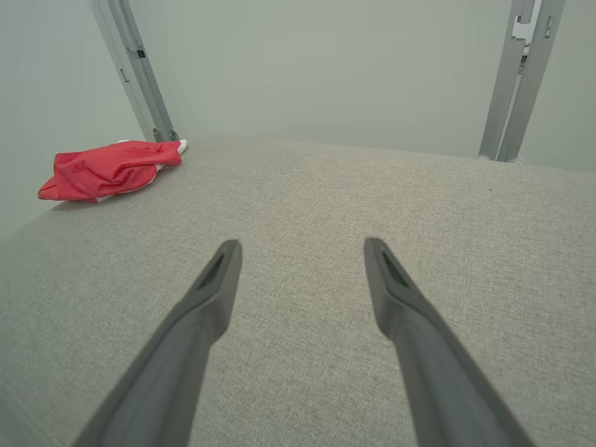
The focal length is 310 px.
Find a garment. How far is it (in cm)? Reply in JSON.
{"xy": [110, 170], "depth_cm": 40.3}
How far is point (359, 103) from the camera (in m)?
0.732
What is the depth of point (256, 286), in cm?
26.5
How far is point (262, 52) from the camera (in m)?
0.776
